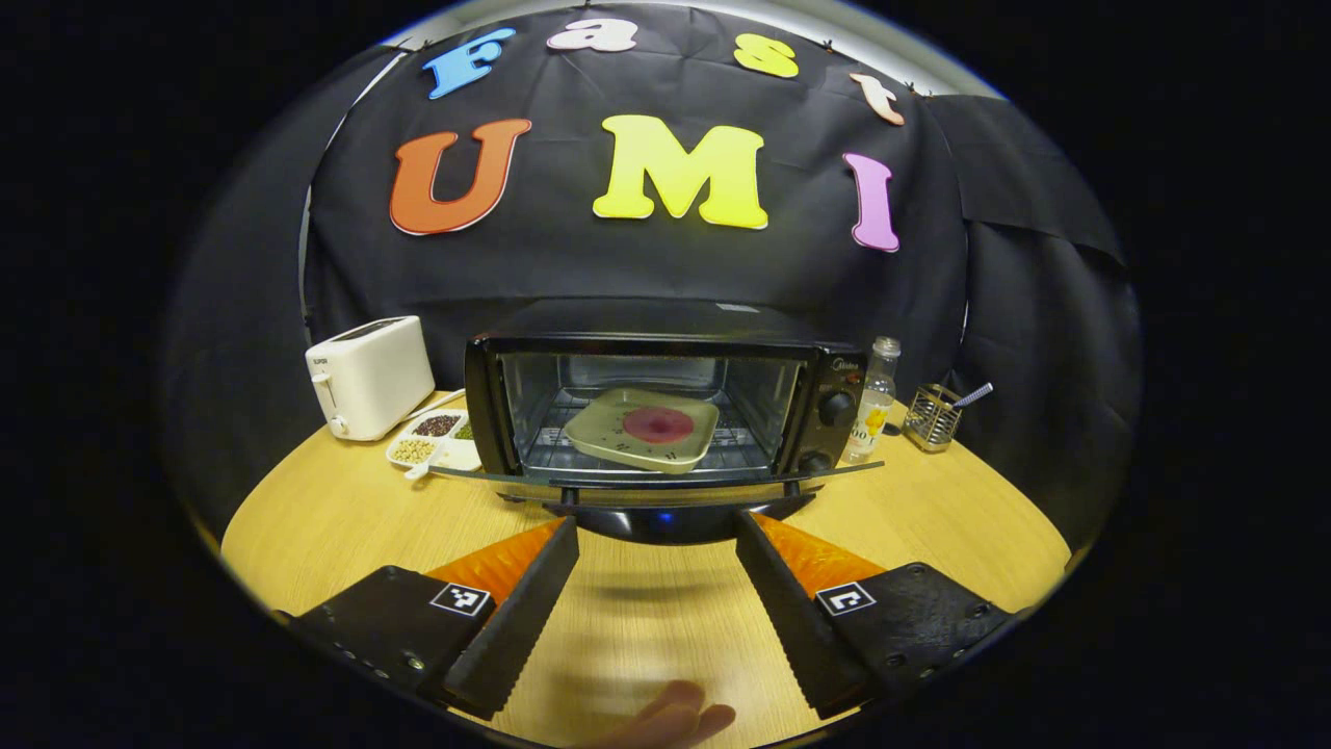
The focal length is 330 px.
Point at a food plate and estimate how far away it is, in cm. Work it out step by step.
Position in the image: (645, 430)
Edges: (575, 416), (710, 441)
Size in pixels = √((710 − 575)² + (441 − 416)²) = 137 px
Physical size ≈ 14.3 cm
Depth = focal length × physical size ÷ size in pixels = 330 × 14.3 ÷ 137 = 34.4 cm
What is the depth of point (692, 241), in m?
0.545
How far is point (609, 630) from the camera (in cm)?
16.6
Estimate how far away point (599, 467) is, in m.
0.293
